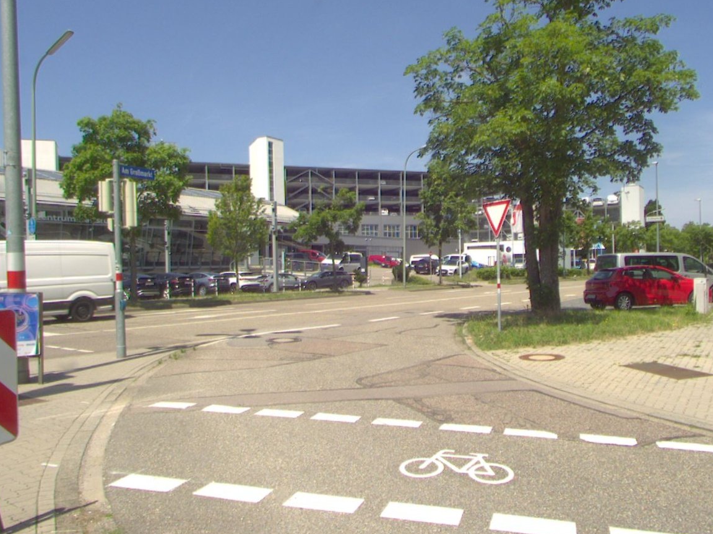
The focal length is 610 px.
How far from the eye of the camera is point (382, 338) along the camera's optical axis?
45.9ft

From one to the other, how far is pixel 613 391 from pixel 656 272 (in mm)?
13231

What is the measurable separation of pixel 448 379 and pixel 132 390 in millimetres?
4401

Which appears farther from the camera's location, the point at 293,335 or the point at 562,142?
the point at 293,335

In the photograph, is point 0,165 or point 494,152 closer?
point 0,165

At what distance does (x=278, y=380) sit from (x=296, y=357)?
8.12 feet

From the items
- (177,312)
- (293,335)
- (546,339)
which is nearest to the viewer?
(546,339)

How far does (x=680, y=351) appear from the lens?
10356 mm

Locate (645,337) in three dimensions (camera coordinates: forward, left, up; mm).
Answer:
(12500, -6042, -1409)

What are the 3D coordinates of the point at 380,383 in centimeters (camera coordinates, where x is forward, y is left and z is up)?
(846, -33, -157)

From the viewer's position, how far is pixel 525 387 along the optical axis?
8.19m

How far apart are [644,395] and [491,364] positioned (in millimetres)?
3047

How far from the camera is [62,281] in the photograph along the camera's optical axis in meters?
19.1

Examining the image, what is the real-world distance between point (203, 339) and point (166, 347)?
1565 mm

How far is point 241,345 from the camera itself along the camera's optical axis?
42.2 ft

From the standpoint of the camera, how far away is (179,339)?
14.1 m

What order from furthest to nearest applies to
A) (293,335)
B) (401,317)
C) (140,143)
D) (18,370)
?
(140,143), (401,317), (293,335), (18,370)

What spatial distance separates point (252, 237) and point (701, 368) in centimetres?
2949

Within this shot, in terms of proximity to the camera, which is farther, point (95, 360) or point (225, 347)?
point (225, 347)

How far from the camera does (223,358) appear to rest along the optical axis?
11001mm

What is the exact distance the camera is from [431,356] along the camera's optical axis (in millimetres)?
11241

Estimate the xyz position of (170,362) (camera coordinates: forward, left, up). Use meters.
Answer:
(10.67, 3.24, -1.61)

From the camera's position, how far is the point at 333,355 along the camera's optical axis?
11.4m
